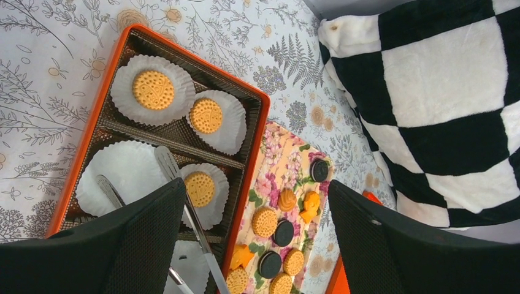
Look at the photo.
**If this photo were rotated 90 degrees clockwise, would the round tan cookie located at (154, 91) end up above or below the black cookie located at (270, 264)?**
above

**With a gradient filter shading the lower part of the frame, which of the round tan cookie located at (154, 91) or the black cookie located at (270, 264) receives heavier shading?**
the black cookie

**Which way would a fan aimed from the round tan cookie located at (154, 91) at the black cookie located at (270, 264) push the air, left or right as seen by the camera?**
right

